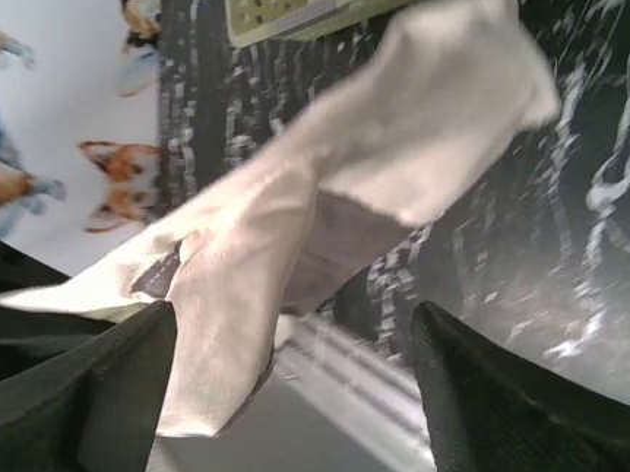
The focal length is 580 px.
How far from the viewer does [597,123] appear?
33.8 centimetres

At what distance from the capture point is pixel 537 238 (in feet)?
1.235

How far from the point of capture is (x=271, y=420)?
0.671 metres

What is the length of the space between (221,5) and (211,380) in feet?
1.975

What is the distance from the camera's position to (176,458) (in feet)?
3.014

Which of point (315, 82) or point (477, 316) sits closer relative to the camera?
point (477, 316)

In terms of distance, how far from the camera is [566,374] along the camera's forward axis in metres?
0.369

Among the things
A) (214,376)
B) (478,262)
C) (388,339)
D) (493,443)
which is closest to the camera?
(493,443)

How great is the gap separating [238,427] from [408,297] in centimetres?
37.1

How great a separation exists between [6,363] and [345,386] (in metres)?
0.364

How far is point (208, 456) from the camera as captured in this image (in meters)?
0.821

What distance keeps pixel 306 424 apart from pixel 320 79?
356 mm

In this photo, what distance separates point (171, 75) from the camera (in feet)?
2.608

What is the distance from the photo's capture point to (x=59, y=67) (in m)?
0.802

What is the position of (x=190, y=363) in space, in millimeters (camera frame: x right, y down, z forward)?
(-35, 36, 160)

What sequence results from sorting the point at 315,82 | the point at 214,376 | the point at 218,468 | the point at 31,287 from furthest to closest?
the point at 218,468
the point at 315,82
the point at 31,287
the point at 214,376

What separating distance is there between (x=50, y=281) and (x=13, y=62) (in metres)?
0.643

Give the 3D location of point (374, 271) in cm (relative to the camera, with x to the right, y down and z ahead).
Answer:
(5.2, 3.1, 50.3)

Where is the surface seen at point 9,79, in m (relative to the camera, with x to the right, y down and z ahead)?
(-0.416, -0.213, 0.766)

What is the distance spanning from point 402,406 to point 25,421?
1.499 feet

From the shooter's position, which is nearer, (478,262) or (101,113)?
(478,262)

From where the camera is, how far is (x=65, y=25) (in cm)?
79.2

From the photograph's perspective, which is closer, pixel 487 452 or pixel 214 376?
pixel 487 452
